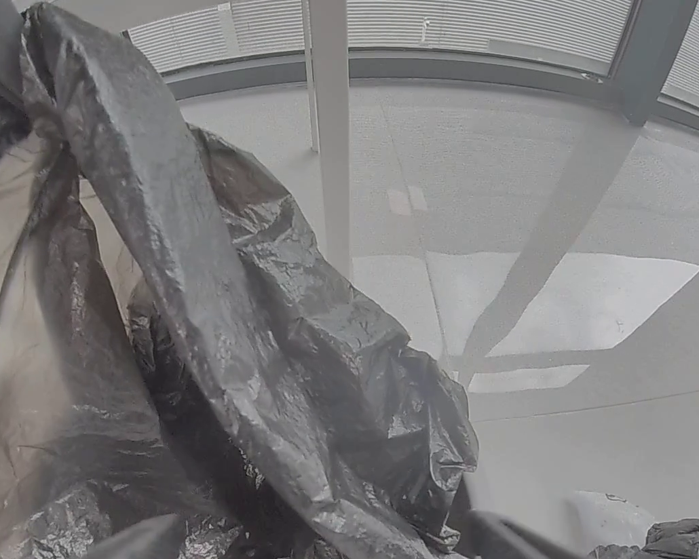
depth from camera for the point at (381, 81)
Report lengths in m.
~0.909 m.
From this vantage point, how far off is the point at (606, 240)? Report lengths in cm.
~56.6 cm.
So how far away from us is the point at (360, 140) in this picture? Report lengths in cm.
~72.2 cm.
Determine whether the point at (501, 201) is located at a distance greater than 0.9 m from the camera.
No.
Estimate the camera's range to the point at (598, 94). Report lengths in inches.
~36.3 in.
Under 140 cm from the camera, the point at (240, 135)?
Yes.
